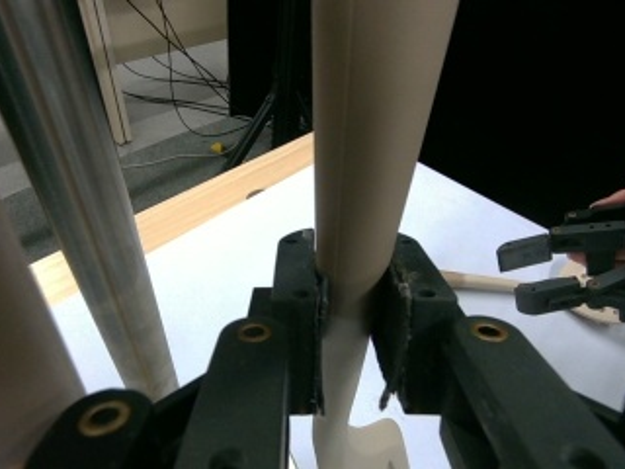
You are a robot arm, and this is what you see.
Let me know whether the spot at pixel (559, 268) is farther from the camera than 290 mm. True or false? True
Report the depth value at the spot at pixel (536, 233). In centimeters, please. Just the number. 54.9
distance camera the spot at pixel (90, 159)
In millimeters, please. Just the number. 86
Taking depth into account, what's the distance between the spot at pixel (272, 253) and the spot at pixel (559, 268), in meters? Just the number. 0.340
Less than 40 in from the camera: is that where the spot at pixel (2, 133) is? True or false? False
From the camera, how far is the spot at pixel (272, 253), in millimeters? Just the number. 483
